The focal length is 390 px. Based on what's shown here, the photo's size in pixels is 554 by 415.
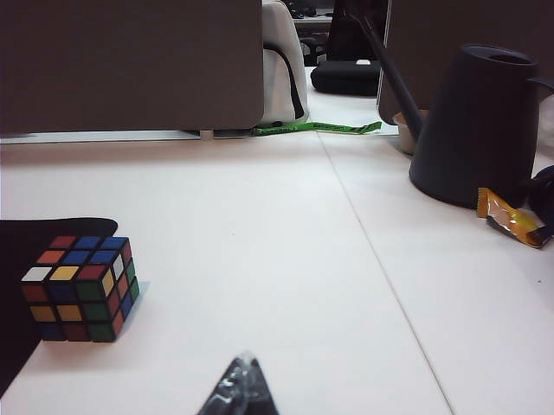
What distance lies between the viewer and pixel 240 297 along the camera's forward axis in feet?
1.12

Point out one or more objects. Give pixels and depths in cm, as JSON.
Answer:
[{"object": "cube", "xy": [80, 290], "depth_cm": 27.4}, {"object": "orange wrapper", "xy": [512, 219], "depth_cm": 43.7}, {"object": "dark watering can", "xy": [480, 121], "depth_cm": 44.8}]

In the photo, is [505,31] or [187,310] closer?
[187,310]

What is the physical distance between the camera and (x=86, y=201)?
1.619 ft

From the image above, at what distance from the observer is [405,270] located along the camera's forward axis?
1.235 ft

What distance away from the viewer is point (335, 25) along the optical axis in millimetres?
3481

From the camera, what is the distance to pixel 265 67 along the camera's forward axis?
0.71 m

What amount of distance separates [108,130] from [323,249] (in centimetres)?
46.5

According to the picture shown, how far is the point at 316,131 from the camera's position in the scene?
2.439 feet

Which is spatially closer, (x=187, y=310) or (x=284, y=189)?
(x=187, y=310)

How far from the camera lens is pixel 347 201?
0.50 meters

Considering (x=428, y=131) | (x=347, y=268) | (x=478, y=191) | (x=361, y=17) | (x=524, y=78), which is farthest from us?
(x=361, y=17)

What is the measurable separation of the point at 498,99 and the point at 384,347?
1.010 ft

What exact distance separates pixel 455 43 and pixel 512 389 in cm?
55.5

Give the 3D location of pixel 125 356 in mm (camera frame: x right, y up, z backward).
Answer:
(-112, -109, -285)

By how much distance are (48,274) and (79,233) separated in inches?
6.17

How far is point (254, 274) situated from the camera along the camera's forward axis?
1.208 ft

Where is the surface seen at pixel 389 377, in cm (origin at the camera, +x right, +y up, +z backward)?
(7.4, -11.7, -27.1)
